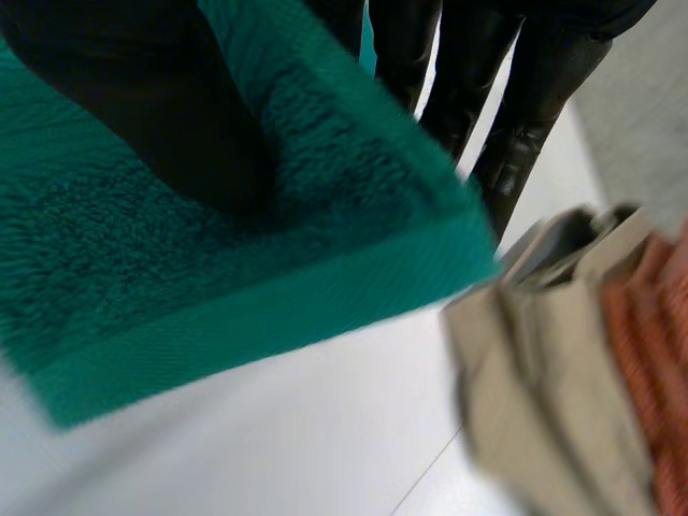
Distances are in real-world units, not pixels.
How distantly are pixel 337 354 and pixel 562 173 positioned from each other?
415 mm

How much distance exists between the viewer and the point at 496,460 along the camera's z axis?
10.21 inches

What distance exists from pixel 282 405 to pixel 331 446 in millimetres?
37

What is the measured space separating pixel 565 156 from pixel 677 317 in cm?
36.7

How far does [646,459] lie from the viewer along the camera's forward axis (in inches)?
9.83

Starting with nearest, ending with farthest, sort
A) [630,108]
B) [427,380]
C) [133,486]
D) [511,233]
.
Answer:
[133,486] < [427,380] < [511,233] < [630,108]

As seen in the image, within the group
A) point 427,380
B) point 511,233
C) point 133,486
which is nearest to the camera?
point 133,486

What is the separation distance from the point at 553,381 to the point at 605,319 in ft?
0.165

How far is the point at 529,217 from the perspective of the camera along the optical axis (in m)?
0.408

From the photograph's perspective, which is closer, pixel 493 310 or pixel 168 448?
pixel 168 448

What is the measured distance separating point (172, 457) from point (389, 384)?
121mm

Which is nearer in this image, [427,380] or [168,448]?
[168,448]

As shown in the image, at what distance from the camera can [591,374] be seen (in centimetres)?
23.7

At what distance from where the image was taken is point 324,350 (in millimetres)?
217

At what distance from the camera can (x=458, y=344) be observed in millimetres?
277

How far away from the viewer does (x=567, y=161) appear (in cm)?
52.4

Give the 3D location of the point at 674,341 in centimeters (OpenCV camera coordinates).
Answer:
(17.4, 4.5, 21.9)

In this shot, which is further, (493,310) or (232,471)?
(493,310)

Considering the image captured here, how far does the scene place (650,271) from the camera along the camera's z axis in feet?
0.817

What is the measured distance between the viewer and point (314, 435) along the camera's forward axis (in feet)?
0.678

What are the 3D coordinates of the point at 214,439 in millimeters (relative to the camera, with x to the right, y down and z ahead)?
(-53, 78, 179)

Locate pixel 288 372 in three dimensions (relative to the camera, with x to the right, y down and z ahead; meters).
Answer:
(-0.025, 0.056, 0.202)

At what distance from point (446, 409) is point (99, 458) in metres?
0.197
